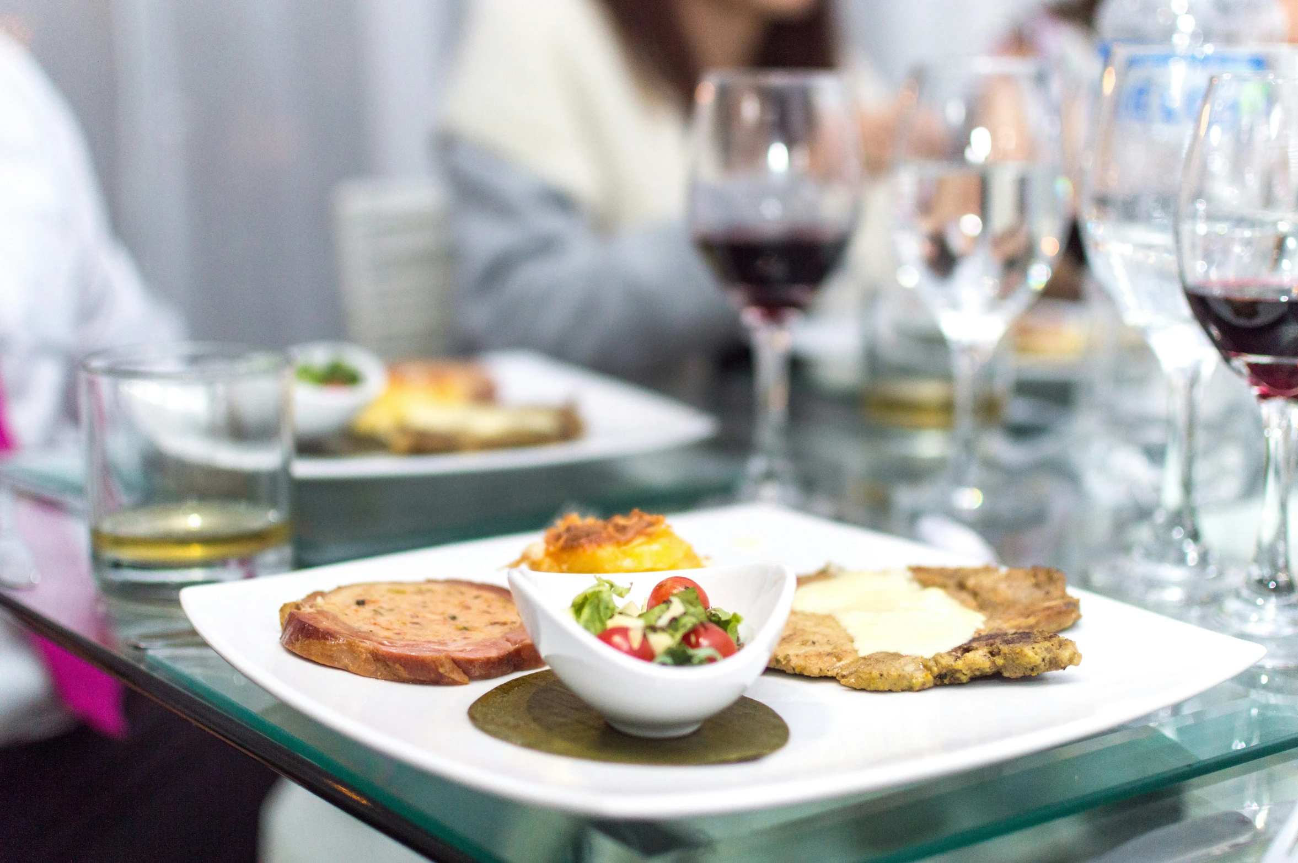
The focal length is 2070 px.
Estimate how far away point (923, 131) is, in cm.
95.0
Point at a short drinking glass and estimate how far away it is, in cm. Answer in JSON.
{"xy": [184, 467], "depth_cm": 81.0}
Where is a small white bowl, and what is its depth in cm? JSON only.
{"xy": [647, 680], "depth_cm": 57.5}
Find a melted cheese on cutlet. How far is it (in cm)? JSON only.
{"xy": [891, 612], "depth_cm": 68.6}
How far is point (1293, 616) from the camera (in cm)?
73.1
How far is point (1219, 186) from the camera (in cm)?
69.3
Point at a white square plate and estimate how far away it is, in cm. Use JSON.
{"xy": [811, 709], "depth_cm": 61.8}
